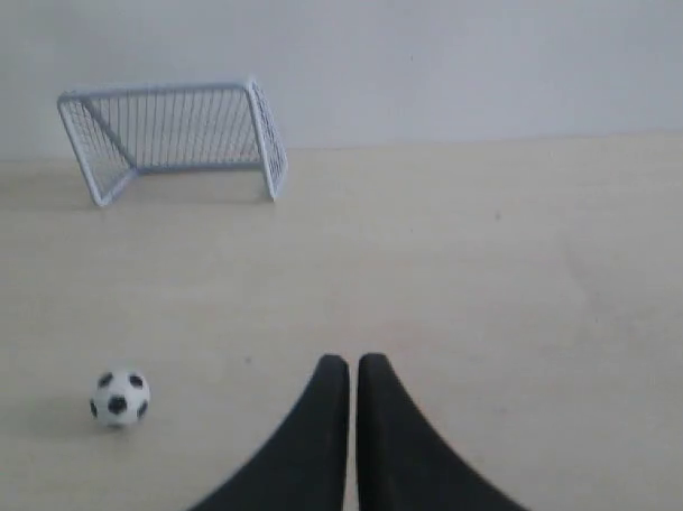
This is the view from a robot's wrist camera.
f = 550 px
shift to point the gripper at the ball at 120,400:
14.2 cm to the left / 13.6 cm down
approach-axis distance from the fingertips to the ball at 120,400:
18.7 cm
